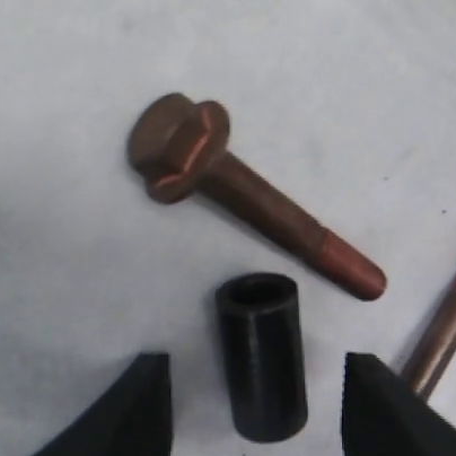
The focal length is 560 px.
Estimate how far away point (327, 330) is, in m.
0.138
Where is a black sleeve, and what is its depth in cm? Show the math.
Location: (262, 357)
Opposite edges: (254, 274), (268, 441)
Span in pixels = √((268 − 254)² + (441 − 274)²) = 168 px
Real span ≈ 3.6 cm
Depth = focal length × real span ÷ span in pixels = 560 × 3.6 ÷ 168 = 12.0 cm
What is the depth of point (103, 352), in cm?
11.2
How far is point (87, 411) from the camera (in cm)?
9.1
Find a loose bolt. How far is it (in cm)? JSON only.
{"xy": [251, 198], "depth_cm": 10.4}
